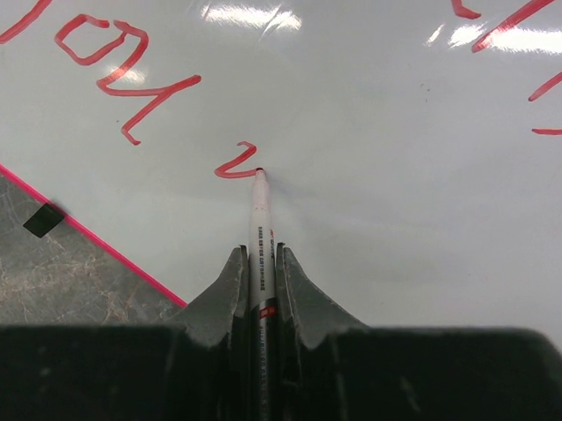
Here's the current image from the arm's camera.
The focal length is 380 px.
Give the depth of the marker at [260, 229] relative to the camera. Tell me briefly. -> The marker at [260, 229] appears at a camera distance of 146 millimeters.
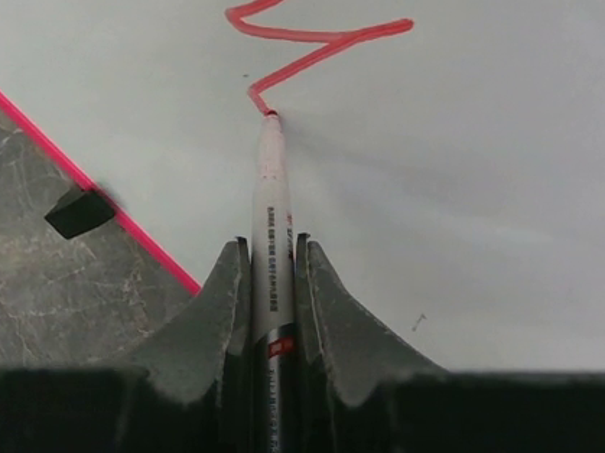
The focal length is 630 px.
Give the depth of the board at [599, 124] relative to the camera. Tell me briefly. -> The board at [599, 124] appears at a camera distance of 159 millimeters.
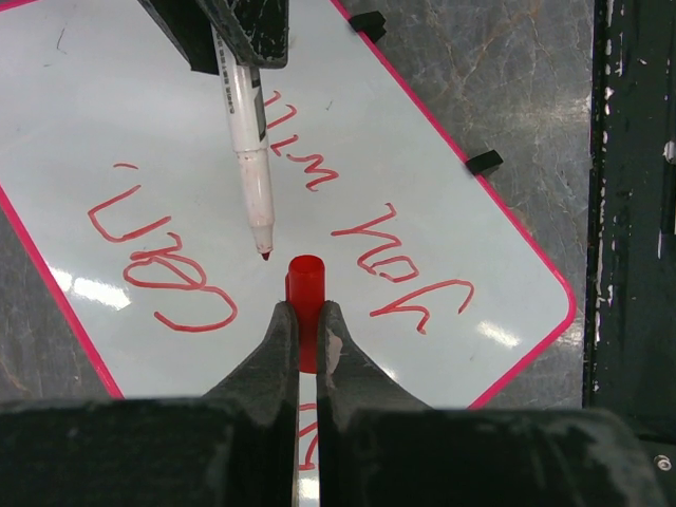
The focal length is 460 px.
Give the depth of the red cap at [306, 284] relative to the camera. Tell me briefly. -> The red cap at [306, 284] appears at a camera distance of 135 millimeters.
